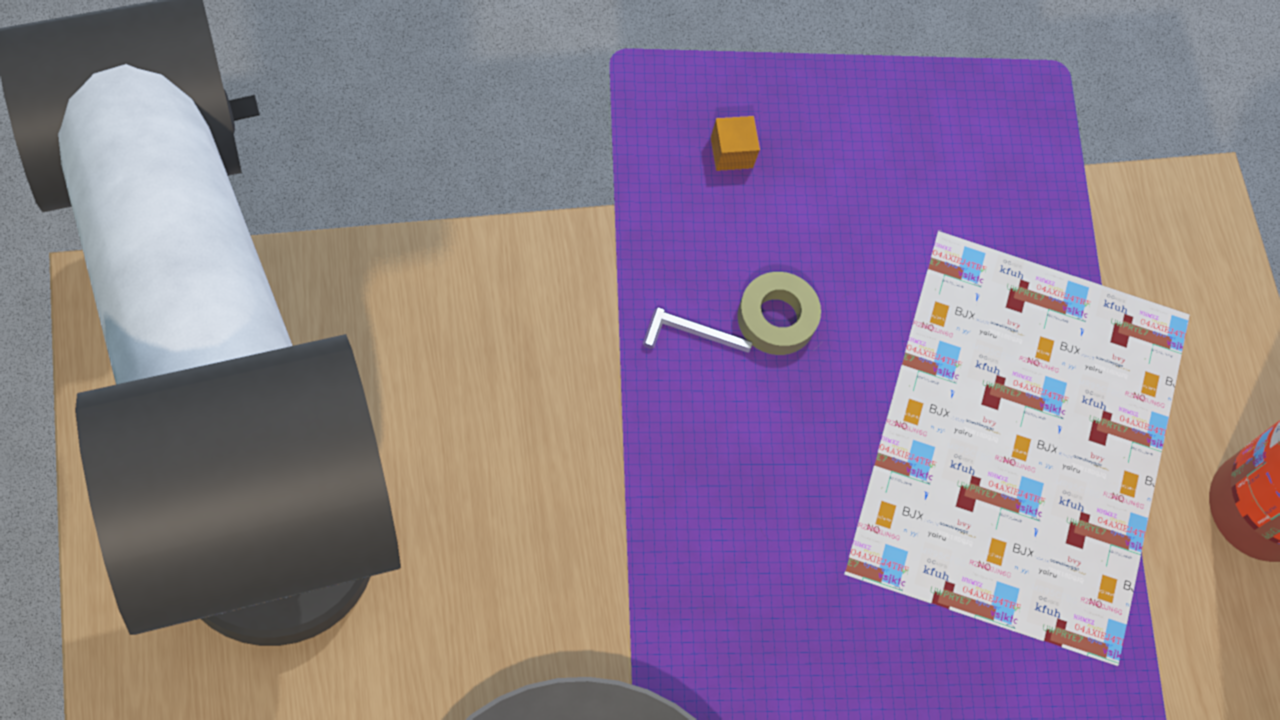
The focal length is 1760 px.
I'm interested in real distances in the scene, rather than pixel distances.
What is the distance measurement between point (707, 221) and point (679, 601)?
307 mm

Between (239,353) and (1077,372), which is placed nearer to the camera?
(239,353)

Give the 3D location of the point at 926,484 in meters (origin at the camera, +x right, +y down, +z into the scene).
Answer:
(0.215, 0.093, 1.321)

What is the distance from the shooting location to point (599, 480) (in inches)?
50.95

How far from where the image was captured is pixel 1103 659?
1.28 metres

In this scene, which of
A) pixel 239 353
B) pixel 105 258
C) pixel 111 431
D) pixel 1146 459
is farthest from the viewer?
pixel 1146 459

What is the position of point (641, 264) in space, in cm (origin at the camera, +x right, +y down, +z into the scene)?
(0.1, -7.4, 136.3)

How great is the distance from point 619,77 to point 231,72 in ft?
2.74

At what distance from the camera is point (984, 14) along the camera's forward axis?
225.4 cm

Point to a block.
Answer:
[735,143]

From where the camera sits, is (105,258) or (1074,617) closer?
(105,258)

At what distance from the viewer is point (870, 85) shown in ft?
4.75

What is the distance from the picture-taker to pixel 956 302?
1.38m

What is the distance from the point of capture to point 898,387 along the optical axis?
134.8cm

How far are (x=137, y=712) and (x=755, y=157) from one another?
2.031 feet

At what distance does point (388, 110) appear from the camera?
210.6 centimetres

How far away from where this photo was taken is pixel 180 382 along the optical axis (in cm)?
74.8

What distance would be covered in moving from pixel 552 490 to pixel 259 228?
2.848ft

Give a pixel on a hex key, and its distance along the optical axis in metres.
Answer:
(690, 328), 1.339 metres
